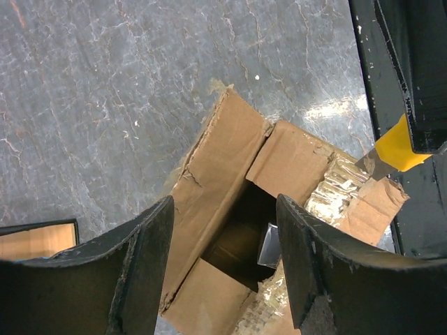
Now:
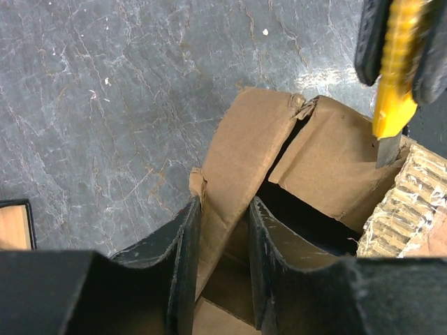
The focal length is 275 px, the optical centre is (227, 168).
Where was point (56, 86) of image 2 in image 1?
[99, 129]
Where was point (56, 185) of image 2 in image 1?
[97, 206]
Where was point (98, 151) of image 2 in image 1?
[130, 177]
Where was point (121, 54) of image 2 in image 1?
[147, 102]
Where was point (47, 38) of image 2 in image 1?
[93, 95]
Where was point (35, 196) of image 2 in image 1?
[81, 216]
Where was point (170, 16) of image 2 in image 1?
[183, 71]
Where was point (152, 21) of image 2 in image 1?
[170, 76]
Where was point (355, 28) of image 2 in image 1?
[329, 68]
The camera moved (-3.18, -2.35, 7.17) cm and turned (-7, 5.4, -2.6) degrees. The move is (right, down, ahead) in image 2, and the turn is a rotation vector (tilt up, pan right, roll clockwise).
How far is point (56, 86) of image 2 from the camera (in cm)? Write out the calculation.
In image 1: (99, 129)
Lens distortion: small
With the camera's turn undone = (99, 129) rotated by (7, -5.4, 2.6) degrees = (65, 84)
Shift in x = 65 − 56 = 9 px, too small to triangulate
Estimated depth ≈ 34.2 cm
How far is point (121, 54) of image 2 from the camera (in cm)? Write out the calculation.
In image 1: (147, 102)
Lens distortion: small
With the camera's turn undone = (147, 102) rotated by (7, -5.4, 2.6) degrees = (118, 58)
Shift in y = 58 − 54 = 4 px, too small to triangulate
Estimated depth ≈ 33.6 cm
